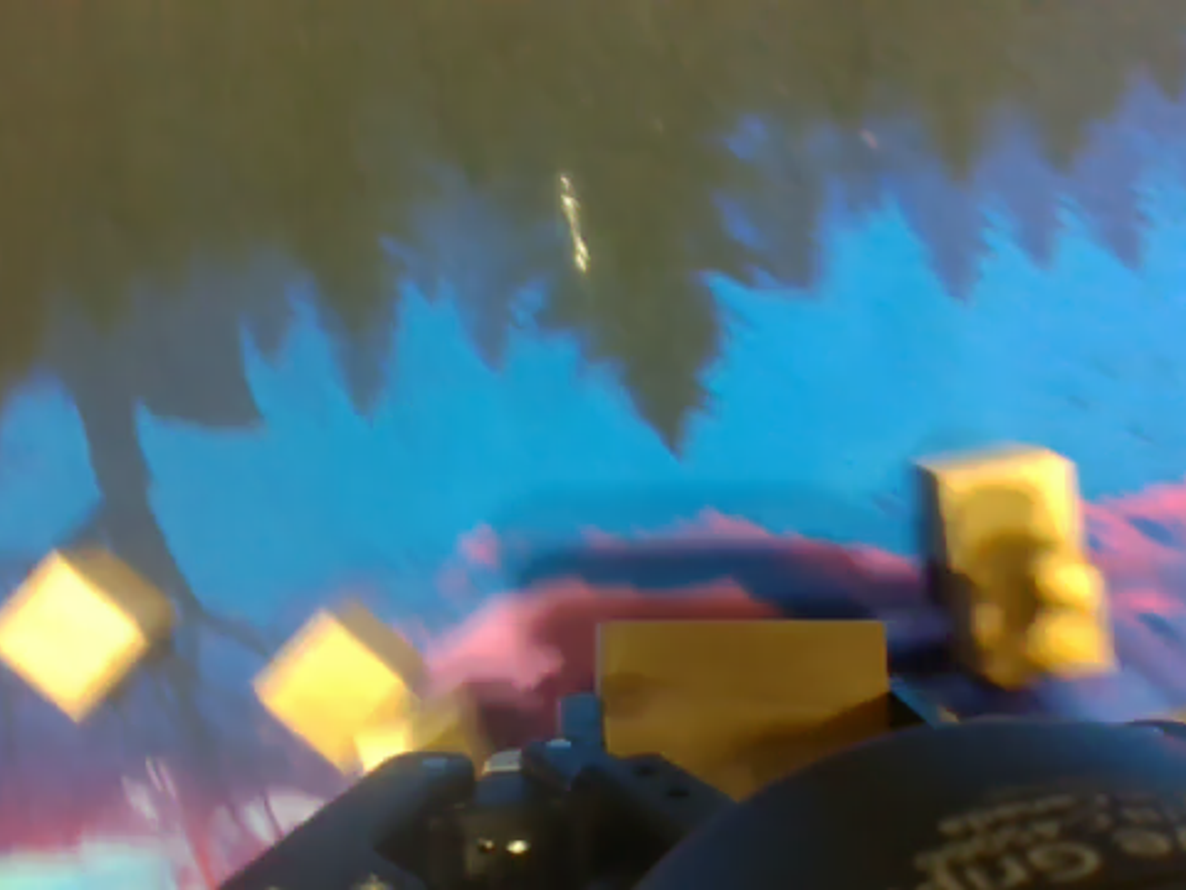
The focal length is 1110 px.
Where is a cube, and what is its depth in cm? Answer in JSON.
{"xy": [72, 631], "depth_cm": 29.5}
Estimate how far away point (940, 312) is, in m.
0.32
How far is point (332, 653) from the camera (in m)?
0.29
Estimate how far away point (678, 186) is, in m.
0.32
